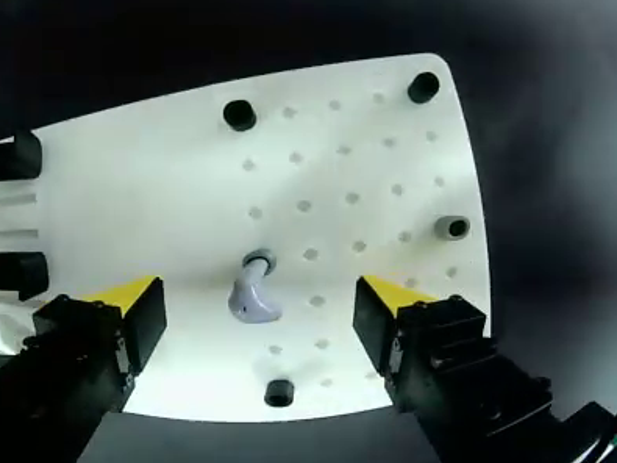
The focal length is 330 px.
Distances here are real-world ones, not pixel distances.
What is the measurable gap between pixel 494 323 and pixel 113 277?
0.603ft

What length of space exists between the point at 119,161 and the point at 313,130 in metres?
0.09

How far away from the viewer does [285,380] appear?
0.446 ft

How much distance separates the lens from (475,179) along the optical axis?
5.35 inches

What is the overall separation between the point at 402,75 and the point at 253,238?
0.318 ft

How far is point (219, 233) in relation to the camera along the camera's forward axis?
134mm

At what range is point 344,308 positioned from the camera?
0.14m

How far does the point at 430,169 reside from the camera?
0.443 ft

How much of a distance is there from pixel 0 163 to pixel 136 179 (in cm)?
7.9

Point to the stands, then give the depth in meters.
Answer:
[5, 160], 0.109 meters

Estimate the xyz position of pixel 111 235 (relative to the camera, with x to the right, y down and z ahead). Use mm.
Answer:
(-89, 5, 134)

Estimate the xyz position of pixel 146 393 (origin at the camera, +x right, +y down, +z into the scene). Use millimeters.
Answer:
(-76, 86, 138)

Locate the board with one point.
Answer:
(336, 143)

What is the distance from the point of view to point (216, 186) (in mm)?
134

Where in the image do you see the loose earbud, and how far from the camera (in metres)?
(252, 301), 0.103 metres

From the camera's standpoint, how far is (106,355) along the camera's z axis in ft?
0.21

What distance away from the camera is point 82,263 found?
134mm
